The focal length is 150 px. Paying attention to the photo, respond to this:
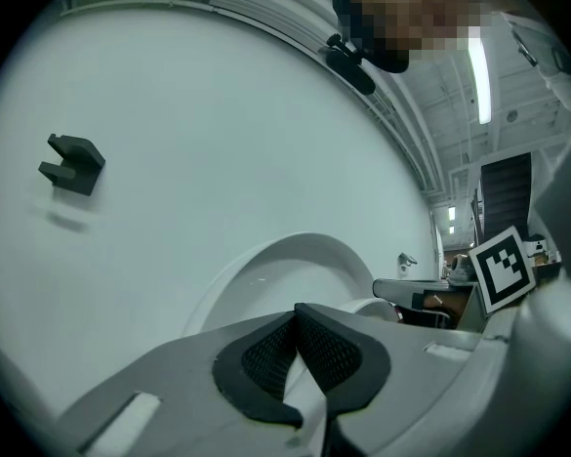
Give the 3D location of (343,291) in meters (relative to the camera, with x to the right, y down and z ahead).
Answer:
(0.099, 0.109, 0.231)

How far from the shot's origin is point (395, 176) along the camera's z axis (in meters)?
1.224

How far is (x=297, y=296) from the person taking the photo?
17.5 centimetres

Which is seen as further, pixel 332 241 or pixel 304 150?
pixel 304 150

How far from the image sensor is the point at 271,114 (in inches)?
18.53

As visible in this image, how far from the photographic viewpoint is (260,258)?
6.04 inches

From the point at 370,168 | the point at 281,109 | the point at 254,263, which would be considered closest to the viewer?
the point at 254,263

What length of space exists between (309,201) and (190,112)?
0.461 metres

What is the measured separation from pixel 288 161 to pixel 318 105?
565 mm

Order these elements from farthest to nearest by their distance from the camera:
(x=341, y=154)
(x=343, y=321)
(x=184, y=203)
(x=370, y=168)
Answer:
(x=370, y=168) > (x=341, y=154) > (x=184, y=203) > (x=343, y=321)

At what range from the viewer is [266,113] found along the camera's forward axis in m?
0.459

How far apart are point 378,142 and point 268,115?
1222 millimetres

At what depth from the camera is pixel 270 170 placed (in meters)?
0.423

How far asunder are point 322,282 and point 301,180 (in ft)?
1.215

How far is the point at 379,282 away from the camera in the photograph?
175mm

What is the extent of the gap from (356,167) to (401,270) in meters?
0.847

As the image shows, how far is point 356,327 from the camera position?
0.215 feet

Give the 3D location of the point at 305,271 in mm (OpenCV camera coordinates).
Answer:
(28, 60, 195)

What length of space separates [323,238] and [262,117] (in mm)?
490

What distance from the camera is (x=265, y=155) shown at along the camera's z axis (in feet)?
1.389

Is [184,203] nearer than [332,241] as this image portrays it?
No

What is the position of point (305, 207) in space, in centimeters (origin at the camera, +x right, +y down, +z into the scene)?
(6.7, -6.9, 47.5)

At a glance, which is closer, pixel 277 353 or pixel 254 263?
pixel 277 353
